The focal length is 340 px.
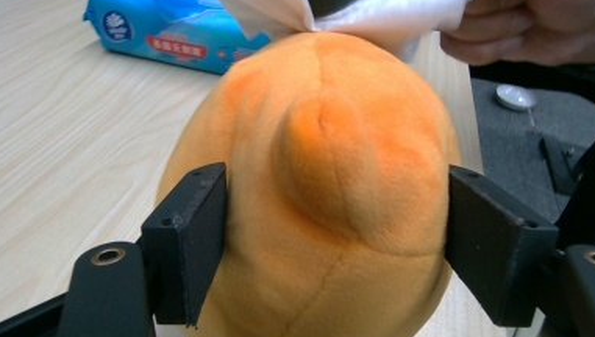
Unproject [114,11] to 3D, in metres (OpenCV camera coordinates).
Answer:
(-0.163, -0.140, 0.300)

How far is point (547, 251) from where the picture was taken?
66mm

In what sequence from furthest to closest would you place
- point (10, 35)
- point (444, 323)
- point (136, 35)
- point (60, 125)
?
point (10, 35) > point (136, 35) > point (60, 125) > point (444, 323)

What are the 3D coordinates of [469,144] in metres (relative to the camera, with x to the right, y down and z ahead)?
(0.137, -0.019, 0.268)

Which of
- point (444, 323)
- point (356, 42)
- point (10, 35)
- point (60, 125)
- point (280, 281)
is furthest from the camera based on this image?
point (10, 35)

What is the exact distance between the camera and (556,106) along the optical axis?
4.659 feet

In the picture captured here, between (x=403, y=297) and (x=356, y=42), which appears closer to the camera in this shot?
(x=403, y=297)

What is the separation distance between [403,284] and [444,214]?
0.068 feet

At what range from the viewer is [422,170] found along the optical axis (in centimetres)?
7.9

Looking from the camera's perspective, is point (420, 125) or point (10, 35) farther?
point (10, 35)

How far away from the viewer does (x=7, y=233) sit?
0.634 feet

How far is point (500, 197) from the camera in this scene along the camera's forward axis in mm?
76

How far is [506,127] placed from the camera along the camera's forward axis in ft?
4.295

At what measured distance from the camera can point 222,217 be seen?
0.290 feet

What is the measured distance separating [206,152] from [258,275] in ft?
0.127

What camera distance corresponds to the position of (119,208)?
20.9cm

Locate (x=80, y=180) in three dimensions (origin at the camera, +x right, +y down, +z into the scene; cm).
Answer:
(-14.3, 0.8, 22.3)

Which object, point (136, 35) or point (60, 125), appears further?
point (136, 35)

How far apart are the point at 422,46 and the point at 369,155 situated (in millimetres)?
357

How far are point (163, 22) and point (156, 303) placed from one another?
286 millimetres

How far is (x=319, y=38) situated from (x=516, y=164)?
130.6 centimetres

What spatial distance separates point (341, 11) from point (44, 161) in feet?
0.746

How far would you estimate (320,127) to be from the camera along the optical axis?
7.4cm
